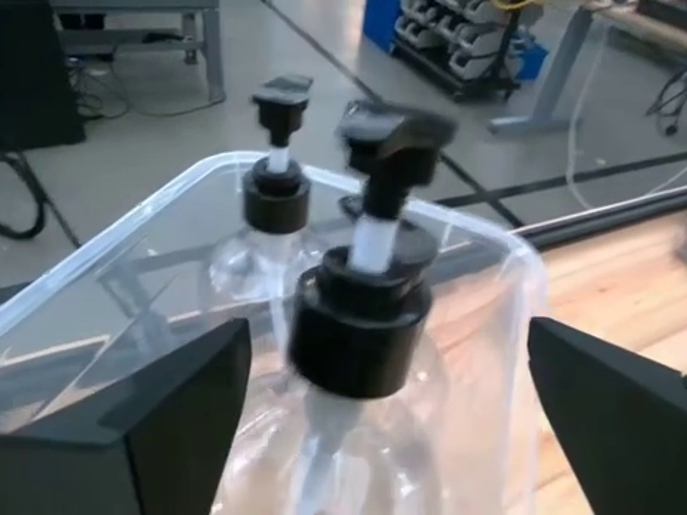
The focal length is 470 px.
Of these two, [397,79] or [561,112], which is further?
[397,79]

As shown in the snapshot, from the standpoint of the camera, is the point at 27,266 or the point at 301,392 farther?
the point at 27,266

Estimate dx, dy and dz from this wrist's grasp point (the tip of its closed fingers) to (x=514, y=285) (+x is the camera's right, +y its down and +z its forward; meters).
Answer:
(0.067, -0.007, 0.104)

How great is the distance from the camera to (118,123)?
2.232 metres

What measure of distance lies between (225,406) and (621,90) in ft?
13.962

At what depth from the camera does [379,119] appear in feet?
0.319

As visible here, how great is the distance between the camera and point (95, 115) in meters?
2.241

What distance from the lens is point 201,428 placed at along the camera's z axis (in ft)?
0.261

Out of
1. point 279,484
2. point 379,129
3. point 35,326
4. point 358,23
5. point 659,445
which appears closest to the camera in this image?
point 659,445

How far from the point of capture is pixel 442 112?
2.802 metres

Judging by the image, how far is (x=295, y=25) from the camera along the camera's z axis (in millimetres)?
3711

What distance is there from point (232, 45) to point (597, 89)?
8.902ft

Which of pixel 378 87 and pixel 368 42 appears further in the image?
pixel 368 42

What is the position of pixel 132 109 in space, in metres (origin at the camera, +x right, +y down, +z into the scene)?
(-1.062, -0.745, 2.344)

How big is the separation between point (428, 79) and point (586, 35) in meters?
1.031

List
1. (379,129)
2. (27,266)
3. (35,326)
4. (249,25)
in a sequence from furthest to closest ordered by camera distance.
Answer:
(249,25) > (27,266) > (35,326) > (379,129)

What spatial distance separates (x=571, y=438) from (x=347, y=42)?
3819 millimetres

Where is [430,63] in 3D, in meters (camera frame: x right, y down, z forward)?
(0.575, -1.288, 3.069)

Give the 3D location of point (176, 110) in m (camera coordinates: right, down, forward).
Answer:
(-0.852, -0.750, 2.383)

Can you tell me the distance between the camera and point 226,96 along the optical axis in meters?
2.589

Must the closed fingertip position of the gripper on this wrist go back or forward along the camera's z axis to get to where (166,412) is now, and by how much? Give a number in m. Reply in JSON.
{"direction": "back", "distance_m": 0.041}

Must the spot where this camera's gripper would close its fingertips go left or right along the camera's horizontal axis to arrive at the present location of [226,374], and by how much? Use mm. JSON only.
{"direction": "left", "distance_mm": 35}

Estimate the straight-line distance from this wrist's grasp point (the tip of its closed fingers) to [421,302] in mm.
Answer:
12

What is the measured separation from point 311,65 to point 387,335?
3.272 m

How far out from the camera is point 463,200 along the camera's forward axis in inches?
83.08

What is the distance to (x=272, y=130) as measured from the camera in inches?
7.43

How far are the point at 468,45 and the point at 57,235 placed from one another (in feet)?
7.872
